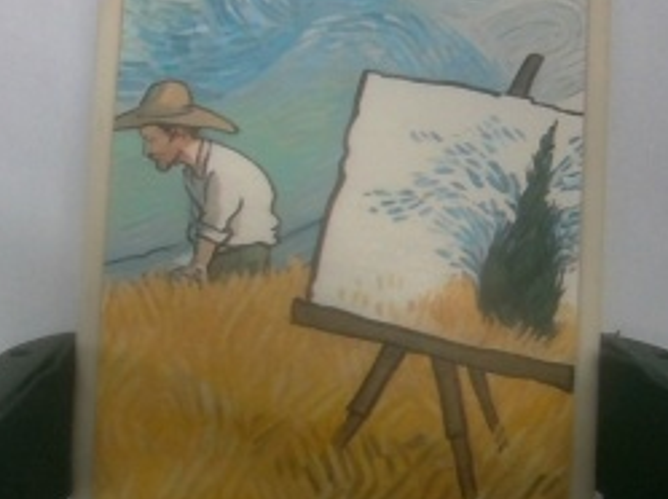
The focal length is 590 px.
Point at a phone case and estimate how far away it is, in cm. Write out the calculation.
Pixel: (339, 328)
Edge pixels: (88, 285), (598, 302)
Size in pixels = √((598 − 88)² + (302 − 285)²) = 510 px
Real size ≈ 7.1 cm
Depth = focal length × real size ÷ size in pixels = 590 × 7.1 ÷ 510 = 8.2 cm
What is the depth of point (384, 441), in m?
0.08
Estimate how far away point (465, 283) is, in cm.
7.9
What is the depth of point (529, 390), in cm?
7.9
